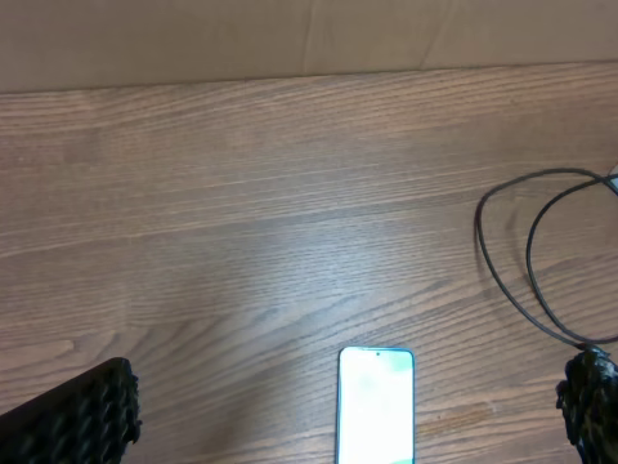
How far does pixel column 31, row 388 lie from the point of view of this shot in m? 0.384 m
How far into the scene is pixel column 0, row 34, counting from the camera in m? 0.366 m
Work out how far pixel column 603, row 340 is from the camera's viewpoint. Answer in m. 0.448 m
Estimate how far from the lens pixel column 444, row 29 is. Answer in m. 0.435 m
